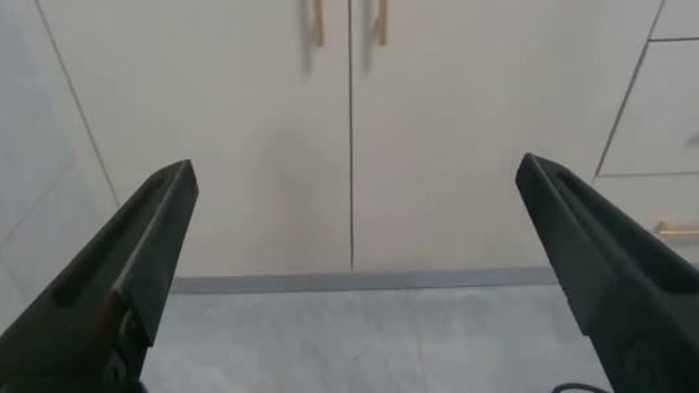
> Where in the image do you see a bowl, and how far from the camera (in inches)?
Bowl not visible
> How far does the double cabinet doors located at 348,93 lie from the point of view of this shot (inches)?
Approx. 24.1 inches
> Give the 3D distance separating point 156,65 and point 180,31. [inches]
Approx. 2.3 inches
> Please tell me the depth of point 497,260 as seen from the camera. [inches]
Approx. 33.2 inches
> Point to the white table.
White table not found
